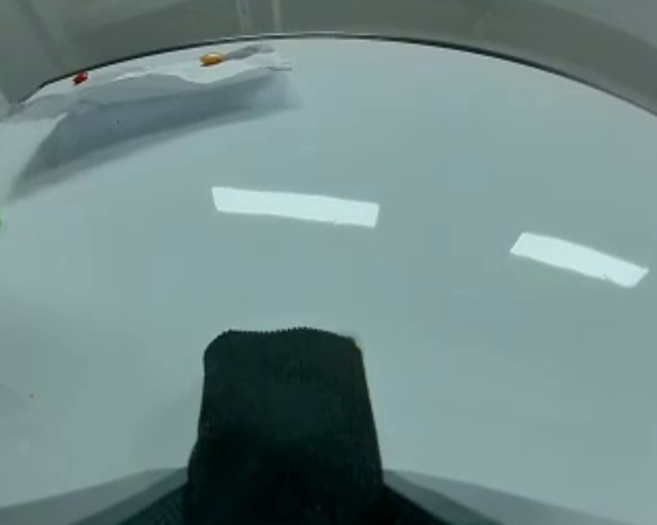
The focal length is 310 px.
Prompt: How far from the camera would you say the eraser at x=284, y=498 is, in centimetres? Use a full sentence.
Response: The range from the camera to the eraser at x=284, y=498 is 6.8 centimetres.

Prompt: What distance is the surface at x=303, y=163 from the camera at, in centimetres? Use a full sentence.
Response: From the lens, the surface at x=303, y=163 is about 20.5 centimetres away.

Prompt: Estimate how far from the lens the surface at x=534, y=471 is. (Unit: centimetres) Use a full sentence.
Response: The surface at x=534, y=471 sits 9.4 centimetres from the camera.

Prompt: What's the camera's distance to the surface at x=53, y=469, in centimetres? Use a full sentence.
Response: The distance from the camera to the surface at x=53, y=469 is 8.4 centimetres.

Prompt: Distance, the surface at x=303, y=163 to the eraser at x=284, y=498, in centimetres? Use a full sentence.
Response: The estimated distance from the eraser at x=284, y=498 to the surface at x=303, y=163 is 18.7 centimetres.

